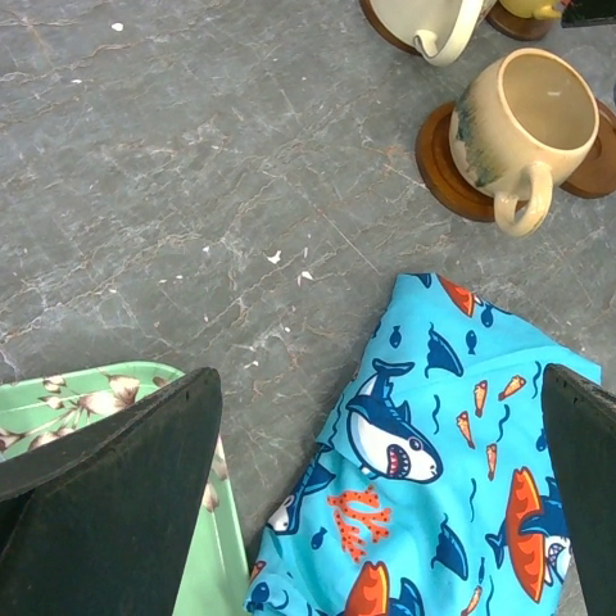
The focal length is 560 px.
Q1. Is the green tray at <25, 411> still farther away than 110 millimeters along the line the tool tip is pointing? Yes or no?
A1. No

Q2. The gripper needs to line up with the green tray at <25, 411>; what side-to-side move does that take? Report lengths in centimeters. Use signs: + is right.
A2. -19.9

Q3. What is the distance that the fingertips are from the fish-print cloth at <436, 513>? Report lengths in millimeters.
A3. 204

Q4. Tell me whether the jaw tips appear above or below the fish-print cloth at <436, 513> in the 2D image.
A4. Above

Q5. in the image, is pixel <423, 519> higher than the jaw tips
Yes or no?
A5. No

